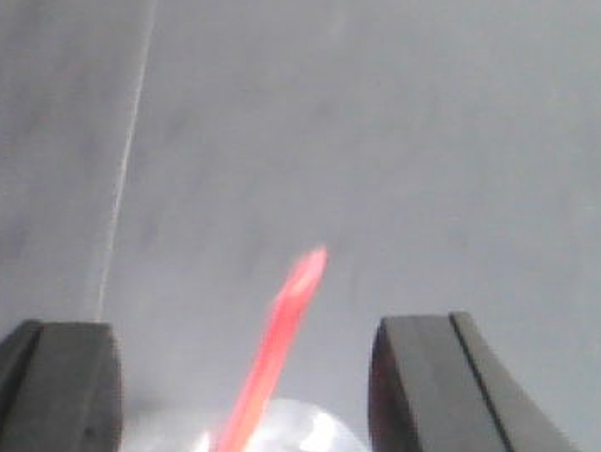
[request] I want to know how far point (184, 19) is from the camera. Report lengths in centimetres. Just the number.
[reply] 26.9
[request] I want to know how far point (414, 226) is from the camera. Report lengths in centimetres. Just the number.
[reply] 30.1
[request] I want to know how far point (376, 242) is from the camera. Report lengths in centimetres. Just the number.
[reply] 29.1
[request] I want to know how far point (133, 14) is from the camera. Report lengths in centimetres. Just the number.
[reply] 26.0
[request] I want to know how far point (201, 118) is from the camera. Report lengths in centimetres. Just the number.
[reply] 26.5
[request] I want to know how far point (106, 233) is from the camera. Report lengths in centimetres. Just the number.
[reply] 24.3
